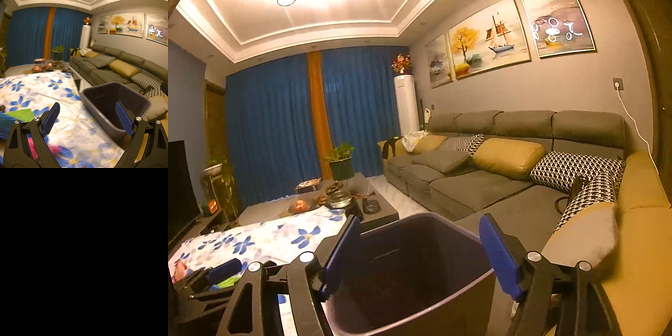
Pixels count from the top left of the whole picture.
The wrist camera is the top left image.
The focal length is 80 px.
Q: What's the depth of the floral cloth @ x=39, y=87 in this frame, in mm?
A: 352 millimeters
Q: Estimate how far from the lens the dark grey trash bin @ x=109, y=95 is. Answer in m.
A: 0.399 meters
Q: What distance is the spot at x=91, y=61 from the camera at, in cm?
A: 185.2 centimeters
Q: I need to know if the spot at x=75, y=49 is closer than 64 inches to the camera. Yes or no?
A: No
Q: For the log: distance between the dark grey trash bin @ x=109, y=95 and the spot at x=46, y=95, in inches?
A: 12.1 inches
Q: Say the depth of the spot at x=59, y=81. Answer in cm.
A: 43.7 centimeters
